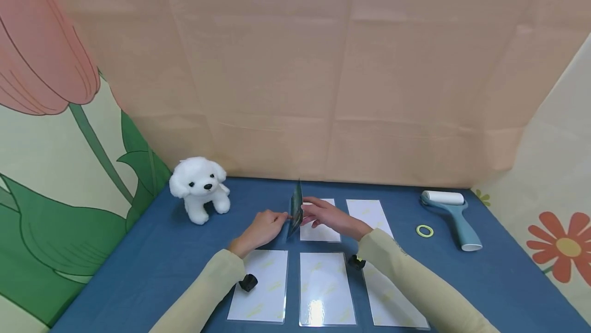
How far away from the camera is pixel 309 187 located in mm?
712

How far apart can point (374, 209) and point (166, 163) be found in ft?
2.158

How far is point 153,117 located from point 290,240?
1.599 feet

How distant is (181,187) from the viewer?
1.619ft

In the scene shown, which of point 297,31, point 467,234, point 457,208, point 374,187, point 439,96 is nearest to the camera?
point 297,31

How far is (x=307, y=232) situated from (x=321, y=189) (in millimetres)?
176

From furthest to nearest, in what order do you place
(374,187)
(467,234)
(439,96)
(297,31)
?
(374,187), (467,234), (439,96), (297,31)

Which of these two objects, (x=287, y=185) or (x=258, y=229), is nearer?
(x=258, y=229)

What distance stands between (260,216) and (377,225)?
32.5cm

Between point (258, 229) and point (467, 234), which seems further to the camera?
point (467, 234)

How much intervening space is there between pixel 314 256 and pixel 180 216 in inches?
15.27

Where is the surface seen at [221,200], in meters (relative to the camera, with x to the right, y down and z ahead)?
(-0.214, 0.103, 0.603)

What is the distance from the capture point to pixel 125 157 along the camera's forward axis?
531 mm

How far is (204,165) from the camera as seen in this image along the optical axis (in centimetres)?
51.6

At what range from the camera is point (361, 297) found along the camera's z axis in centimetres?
45.4

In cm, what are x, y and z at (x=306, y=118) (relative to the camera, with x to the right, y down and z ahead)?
(1.9, -13.2, 54.9)

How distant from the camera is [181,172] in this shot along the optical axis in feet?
1.630

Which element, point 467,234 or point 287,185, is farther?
point 287,185

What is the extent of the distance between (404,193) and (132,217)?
796 millimetres

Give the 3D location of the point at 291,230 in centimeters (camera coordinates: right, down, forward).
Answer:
(-2.1, 18.8, 57.6)

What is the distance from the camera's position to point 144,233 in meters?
0.555

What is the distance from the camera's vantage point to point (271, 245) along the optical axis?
1.760ft

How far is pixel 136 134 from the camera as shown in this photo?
0.562m
